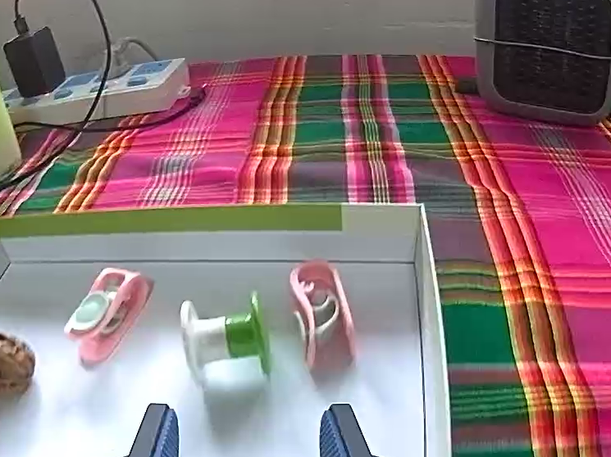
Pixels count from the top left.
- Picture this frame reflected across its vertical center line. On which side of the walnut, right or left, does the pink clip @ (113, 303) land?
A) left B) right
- A) left
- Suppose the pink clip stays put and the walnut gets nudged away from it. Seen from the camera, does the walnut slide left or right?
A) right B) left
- B) left
